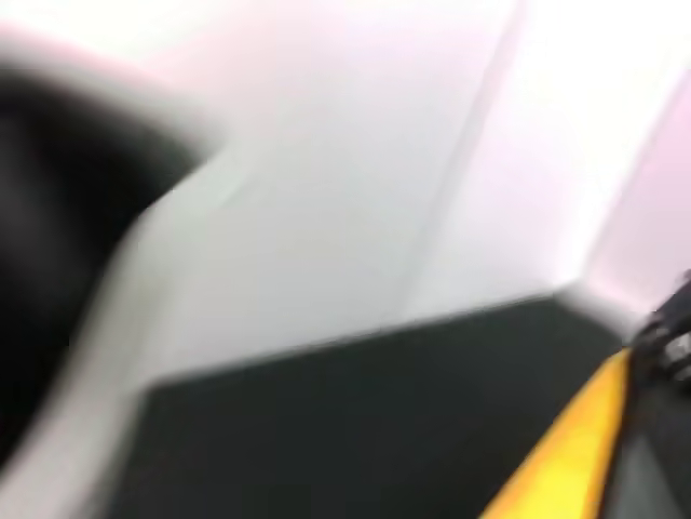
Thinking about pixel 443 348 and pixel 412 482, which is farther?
pixel 443 348

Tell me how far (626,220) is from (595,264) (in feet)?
0.22

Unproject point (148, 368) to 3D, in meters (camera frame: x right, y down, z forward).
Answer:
(-0.117, 0.065, 0.409)

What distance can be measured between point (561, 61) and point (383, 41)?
0.23 metres

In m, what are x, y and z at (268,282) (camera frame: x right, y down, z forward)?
(-0.048, 0.014, 0.450)

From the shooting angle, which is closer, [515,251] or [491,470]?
[491,470]

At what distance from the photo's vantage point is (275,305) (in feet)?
1.53

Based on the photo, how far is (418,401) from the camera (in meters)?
0.47

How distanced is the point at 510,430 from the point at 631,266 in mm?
434

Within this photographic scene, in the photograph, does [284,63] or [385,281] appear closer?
[284,63]

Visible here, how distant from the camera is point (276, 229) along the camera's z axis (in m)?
0.43

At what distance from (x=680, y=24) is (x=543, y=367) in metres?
0.39

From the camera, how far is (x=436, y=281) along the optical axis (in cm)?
60.8

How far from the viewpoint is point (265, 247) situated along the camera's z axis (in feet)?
1.42

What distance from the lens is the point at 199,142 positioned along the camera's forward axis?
0.36 metres

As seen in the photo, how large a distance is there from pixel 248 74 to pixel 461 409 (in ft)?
0.90

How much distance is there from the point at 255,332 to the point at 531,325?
32.1 centimetres

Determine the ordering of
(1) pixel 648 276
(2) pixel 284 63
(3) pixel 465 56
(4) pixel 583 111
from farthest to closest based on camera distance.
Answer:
1. (1) pixel 648 276
2. (4) pixel 583 111
3. (3) pixel 465 56
4. (2) pixel 284 63

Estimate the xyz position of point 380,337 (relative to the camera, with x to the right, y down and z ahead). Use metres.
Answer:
(0.035, 0.062, 0.543)

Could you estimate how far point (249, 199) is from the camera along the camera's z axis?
0.40 m

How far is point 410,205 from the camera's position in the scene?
524 mm

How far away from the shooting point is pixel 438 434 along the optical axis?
0.44 m

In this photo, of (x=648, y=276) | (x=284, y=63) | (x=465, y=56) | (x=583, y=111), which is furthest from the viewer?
(x=648, y=276)
